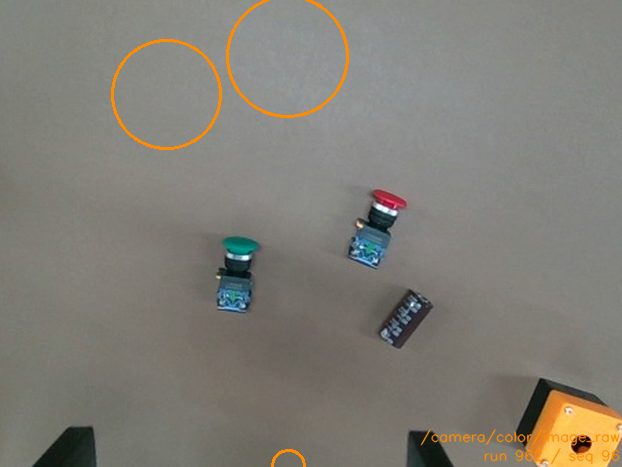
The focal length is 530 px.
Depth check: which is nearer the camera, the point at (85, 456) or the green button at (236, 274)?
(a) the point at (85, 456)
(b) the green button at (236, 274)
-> a
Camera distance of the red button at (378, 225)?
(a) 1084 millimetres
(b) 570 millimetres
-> b
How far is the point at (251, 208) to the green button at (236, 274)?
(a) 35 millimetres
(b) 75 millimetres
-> b
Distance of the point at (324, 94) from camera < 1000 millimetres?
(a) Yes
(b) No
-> a
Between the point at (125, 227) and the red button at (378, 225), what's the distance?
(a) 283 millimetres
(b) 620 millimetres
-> a
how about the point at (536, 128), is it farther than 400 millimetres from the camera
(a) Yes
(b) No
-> a
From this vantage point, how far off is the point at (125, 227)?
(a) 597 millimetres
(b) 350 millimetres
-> a
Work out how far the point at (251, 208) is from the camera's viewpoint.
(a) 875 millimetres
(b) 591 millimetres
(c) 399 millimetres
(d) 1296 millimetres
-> b
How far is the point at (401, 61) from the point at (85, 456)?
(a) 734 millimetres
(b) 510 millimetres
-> b
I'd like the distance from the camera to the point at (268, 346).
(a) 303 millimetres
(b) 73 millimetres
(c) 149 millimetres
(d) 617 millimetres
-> d
